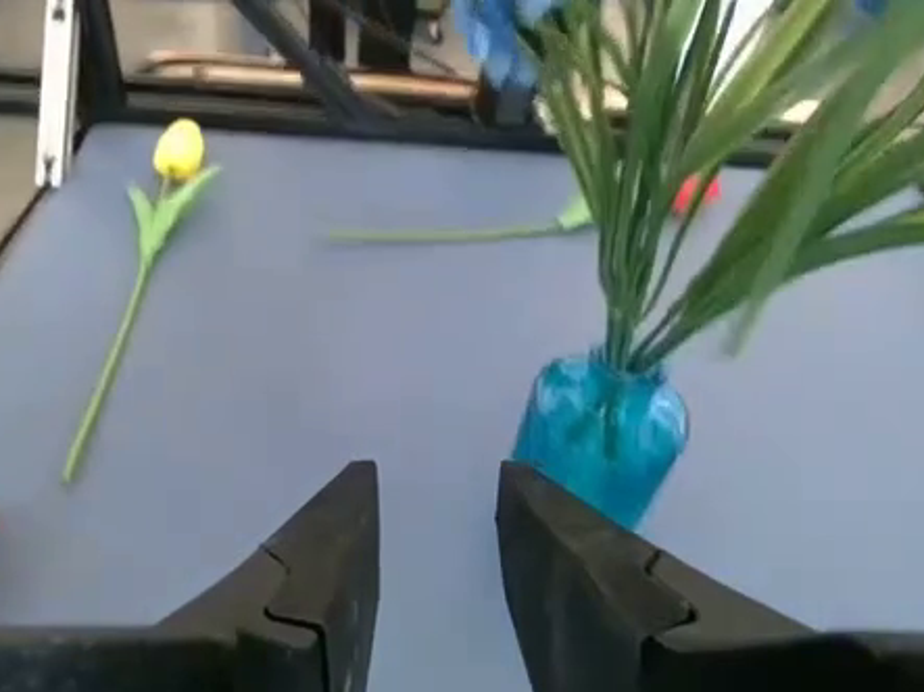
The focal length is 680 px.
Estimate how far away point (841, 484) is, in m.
0.360
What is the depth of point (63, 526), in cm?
31.0
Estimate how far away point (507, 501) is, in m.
0.096
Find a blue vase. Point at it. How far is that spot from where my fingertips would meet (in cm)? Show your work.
Where the fingertips would meet: at (440, 492), depth: about 10.9 cm
Blue vase: at (599, 434), depth: about 26.0 cm
Forward = object depth - fingertip depth = 26.0 - 10.9 = 15.1 cm
Right of the fingertips: about 7.6 cm
Down from the fingertips: about 0.3 cm
Distance = sqrt(forward^2 + right^2 + down^2) = sqrt(15.1^2 + 7.6^2 + 0.3^2) = 16.9 cm
